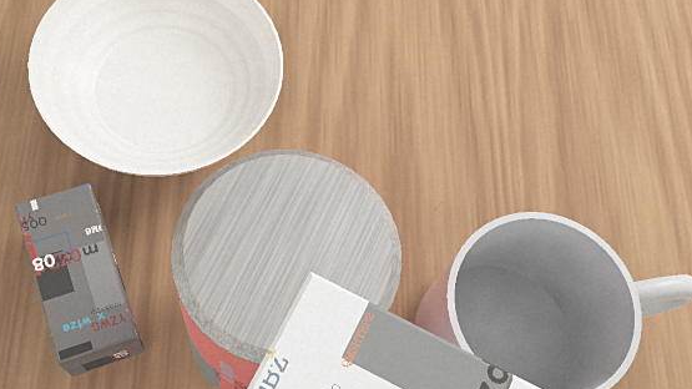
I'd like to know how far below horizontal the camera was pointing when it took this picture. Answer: 65°
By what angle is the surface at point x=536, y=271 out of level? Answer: 89°
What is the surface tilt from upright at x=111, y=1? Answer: 45°
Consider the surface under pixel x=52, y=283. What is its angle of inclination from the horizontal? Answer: 0°
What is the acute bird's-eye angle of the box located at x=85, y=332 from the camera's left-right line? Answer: 68°
